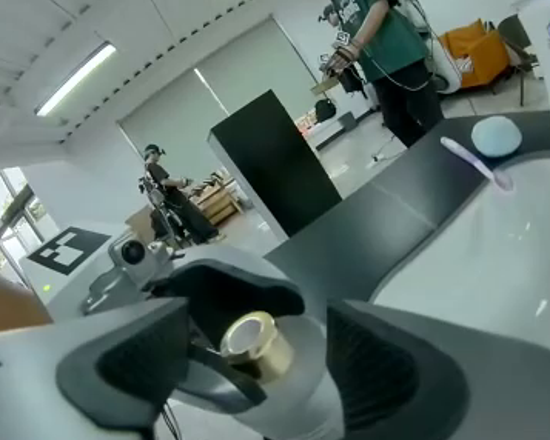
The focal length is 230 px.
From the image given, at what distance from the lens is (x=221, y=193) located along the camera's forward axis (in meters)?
3.691

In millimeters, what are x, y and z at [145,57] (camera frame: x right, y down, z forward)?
(-1961, -2451, 2686)

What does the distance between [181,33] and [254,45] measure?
1345 millimetres

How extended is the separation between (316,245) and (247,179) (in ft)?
2.431

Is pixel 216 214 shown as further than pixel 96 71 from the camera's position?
Yes

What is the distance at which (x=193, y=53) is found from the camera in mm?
3143

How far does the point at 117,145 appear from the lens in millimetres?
3428

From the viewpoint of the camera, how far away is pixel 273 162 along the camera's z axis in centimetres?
103.6

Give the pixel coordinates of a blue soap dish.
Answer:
(496, 136)

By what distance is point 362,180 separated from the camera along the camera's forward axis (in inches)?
83.90

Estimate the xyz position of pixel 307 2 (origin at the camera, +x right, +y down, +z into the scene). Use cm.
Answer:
(68.8, -389.3, 312.3)

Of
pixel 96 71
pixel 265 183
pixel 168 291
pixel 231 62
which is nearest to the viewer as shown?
pixel 168 291

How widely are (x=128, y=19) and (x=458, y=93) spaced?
154.93 inches

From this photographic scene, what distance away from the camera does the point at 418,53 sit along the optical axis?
2.873ft

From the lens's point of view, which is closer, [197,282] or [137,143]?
[197,282]

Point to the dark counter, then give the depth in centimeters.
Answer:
(376,202), 32.0 centimeters

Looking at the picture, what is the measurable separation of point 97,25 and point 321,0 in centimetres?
386.2

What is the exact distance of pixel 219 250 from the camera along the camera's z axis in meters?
0.184

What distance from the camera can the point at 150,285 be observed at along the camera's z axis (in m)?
0.157

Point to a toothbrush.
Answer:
[470,159]
